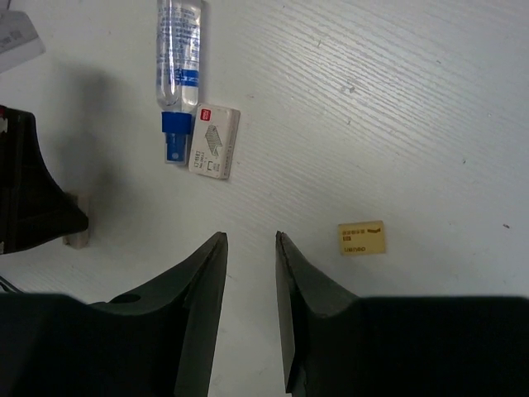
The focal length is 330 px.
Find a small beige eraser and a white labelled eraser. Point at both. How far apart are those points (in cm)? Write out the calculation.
Small beige eraser: pixel (360, 239), depth: about 23.5 cm
White labelled eraser: pixel (216, 123), depth: about 24.7 cm
Difference in the image plane: about 13.8 cm
Depth difference = 24.7 - 23.5 = 1.2 cm
Distance = sqrt(difference in the image plane^2 + depth difference^2) = sqrt(13.8^2 + 1.2^2) = 13.9 cm
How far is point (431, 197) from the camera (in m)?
0.226
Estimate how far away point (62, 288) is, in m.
0.339
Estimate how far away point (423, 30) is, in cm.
21.3
